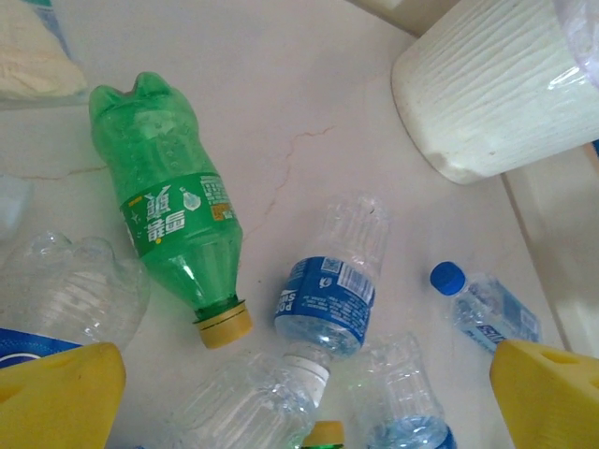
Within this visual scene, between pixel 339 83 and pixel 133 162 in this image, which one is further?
pixel 339 83

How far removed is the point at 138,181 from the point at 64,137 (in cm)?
7.2

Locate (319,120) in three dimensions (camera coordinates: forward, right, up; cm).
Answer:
(38.1, 2.0, 10.8)

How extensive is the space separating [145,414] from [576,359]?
205 mm

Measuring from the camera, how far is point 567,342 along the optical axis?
2.020 ft

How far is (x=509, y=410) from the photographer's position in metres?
0.087

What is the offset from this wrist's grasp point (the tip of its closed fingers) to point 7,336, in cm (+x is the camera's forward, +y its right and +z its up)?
(4.4, -11.2, -0.7)

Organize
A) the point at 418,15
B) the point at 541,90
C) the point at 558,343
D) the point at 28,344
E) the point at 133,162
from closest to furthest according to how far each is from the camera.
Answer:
the point at 28,344, the point at 133,162, the point at 541,90, the point at 558,343, the point at 418,15

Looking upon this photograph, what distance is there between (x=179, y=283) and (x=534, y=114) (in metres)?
0.400

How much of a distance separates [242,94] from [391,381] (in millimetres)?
265

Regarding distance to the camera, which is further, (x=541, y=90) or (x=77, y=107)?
(x=541, y=90)

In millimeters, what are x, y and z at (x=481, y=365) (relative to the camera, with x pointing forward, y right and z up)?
(414, 206, -160)

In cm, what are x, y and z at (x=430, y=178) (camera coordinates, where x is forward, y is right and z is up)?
(48.3, 17.1, 6.0)

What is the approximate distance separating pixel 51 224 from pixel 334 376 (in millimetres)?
220

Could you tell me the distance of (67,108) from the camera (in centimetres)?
22.8

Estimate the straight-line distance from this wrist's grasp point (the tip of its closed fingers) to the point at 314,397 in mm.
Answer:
143

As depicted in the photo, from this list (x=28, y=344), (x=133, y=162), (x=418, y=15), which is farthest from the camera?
(x=418, y=15)

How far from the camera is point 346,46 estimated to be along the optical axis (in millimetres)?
463

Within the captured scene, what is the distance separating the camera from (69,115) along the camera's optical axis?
22.8cm

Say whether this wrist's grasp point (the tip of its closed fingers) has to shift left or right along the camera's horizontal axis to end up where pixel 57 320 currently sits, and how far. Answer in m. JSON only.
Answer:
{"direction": "left", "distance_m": 0.098}

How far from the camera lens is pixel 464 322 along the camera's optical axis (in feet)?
1.289

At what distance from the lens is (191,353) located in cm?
22.8

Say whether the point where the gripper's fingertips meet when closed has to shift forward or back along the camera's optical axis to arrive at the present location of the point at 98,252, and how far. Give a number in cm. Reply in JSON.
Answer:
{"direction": "forward", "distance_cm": 6.7}

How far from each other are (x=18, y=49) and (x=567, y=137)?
50.4cm

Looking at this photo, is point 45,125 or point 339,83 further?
point 339,83

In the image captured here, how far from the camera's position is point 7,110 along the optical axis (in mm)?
208

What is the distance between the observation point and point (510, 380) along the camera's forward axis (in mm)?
86
